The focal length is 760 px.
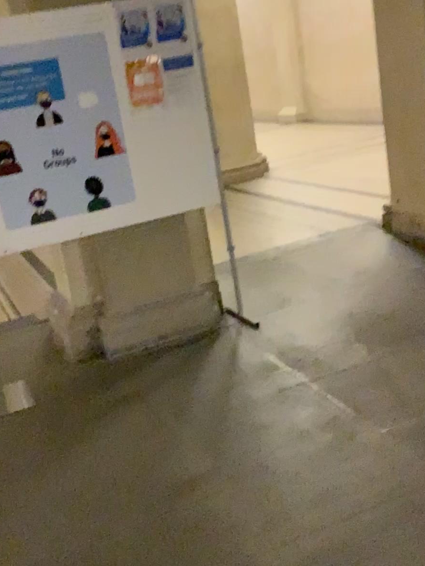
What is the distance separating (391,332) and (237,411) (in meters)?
1.08

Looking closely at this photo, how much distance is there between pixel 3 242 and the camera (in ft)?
13.1

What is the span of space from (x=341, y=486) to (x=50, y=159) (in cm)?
229

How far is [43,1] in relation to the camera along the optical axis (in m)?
3.91

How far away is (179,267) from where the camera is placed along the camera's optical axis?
4563 mm

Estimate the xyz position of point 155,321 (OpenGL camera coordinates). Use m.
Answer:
(-0.34, -0.23, -4.52)

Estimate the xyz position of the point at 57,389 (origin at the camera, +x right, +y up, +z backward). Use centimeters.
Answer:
(-84, -57, -412)

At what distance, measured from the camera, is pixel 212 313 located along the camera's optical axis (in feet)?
15.3

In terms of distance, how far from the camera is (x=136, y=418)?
11.9 feet

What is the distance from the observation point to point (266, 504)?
9.14 ft

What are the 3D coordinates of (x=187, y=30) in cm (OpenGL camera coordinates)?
(-14, 142, -422)

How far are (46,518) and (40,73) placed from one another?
7.36 ft

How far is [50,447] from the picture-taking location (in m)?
3.46

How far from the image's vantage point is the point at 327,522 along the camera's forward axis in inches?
103

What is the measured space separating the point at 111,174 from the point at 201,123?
0.61 m

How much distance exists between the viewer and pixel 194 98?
4316 millimetres
